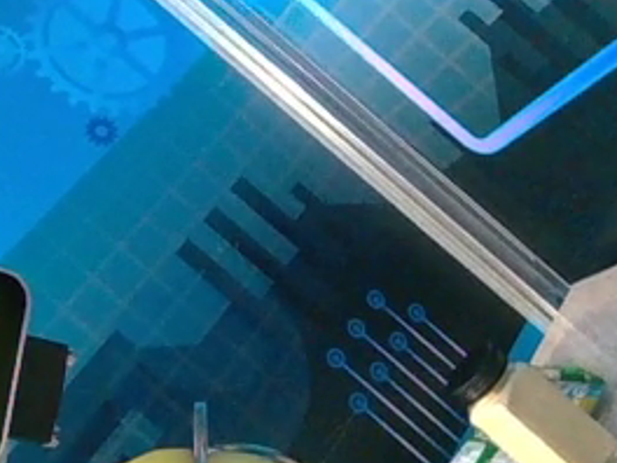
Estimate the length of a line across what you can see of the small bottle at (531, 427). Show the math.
Physical span ≈ 5.2 cm
Endpoints: (508, 453), (563, 392)
Span in pixels = sqrt((563 - 508)^2 + (453 - 392)^2) = 82 px
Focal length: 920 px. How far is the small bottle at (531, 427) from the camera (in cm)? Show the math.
Distance = focal length * physical span / span in pixels = 920 * 5.2 / 82 = 58.3 cm
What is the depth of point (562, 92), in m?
0.75
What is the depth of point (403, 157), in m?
0.90
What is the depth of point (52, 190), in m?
0.81
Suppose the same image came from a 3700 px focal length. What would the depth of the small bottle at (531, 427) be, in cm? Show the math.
Distance = focal length * physical span / span in pixels = 3700 * 5.2 / 82 = 234.6 cm
